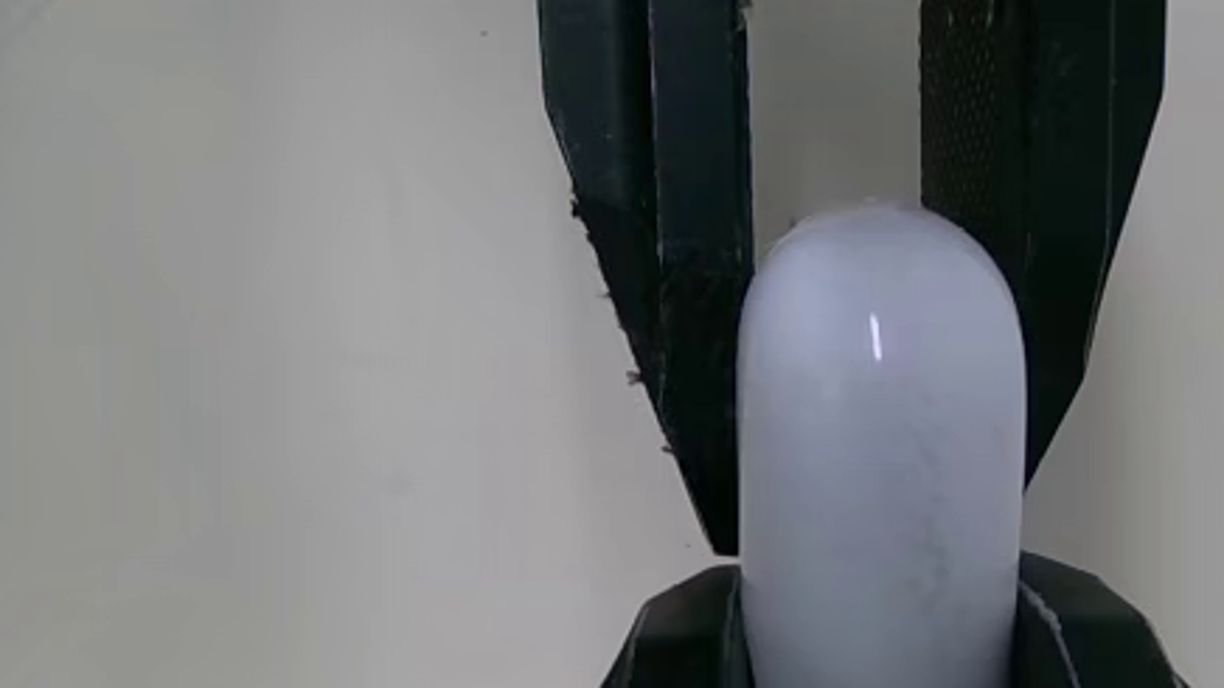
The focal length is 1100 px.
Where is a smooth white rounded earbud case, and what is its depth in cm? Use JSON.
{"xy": [877, 341], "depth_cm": 7.4}
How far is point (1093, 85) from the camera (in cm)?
8.4
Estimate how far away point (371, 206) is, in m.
0.193
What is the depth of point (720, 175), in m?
0.085
